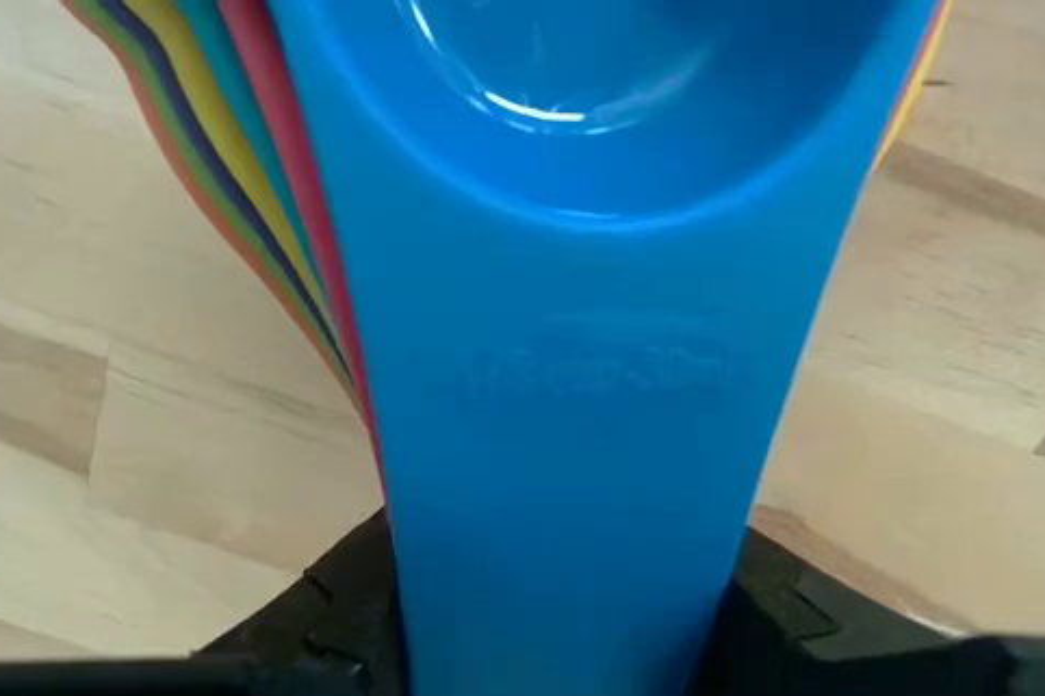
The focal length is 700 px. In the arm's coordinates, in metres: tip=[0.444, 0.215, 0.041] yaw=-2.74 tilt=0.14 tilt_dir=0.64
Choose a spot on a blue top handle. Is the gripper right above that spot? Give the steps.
Blue top handle: pixel (564, 545)
Going straight down, the gripper lands at: (537, 511)
Error right in the image ≈ 0.004 m
Error up in the image ≈ 0.018 m, after correcting for the viewing angle (in raw pixels, the point is below the landing spot)
Image right, in the arm's axes = (cos(yaw), sin(yaw)) = (cos(-2.74), sin(-2.74)) = (-0.920, -0.391)
Image up, in the arm's axes = (-sin(yaw), cos(yaw)) = (0.391, -0.920)
Move = error right · image right + error up · image up = 0.004 · (-0.920, -0.391) + 0.018 · (0.391, -0.920) = (0.003, -0.018) m
New position = tip + move = (0.444, 0.215) + (0.003, -0.018) = (0.447, 0.197) m
Distance to move = √(0.003² + (-0.018)²) = 0.018 m
Lined up (within 0.02 m)? 0.018 < 0.02, so yes
